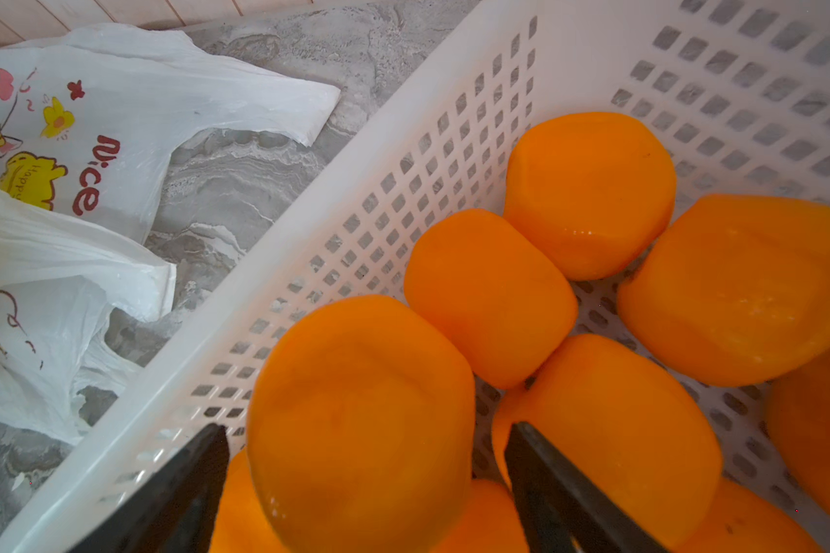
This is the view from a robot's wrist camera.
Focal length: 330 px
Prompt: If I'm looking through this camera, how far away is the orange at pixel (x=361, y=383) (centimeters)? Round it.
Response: 9

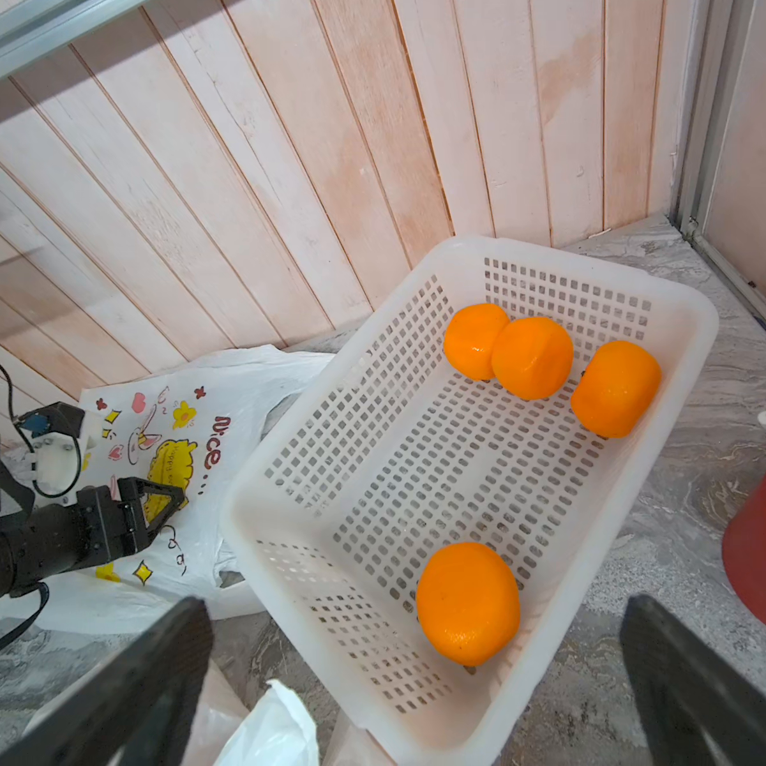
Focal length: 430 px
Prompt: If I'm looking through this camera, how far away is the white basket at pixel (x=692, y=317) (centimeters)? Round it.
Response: 31

